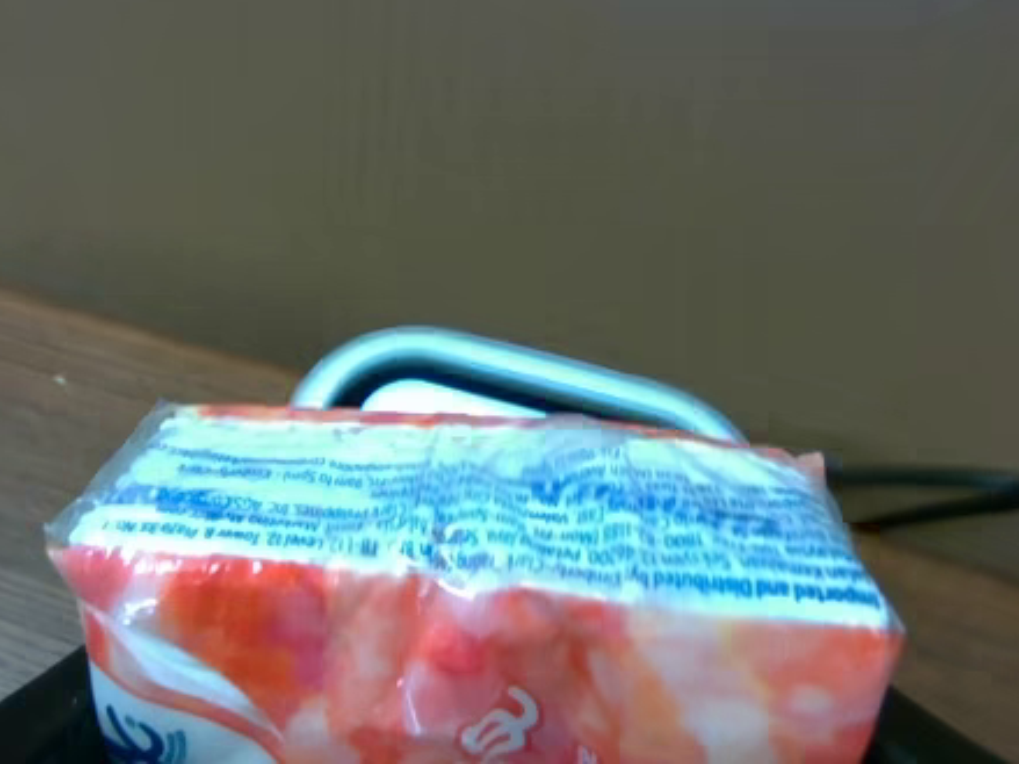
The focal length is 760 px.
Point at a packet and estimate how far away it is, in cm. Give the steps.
Position in the image: (386, 588)
Edge pixels: (68, 585), (873, 585)
Size in pixels = 873 − 68 = 805 px
Actual size ≈ 6.7 cm
Distance = focal length × actual size / size in pixels = 760 × 6.7 / 805 = 6.3 cm
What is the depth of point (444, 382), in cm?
14.9
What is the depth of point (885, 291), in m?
0.199
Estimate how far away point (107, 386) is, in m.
0.258
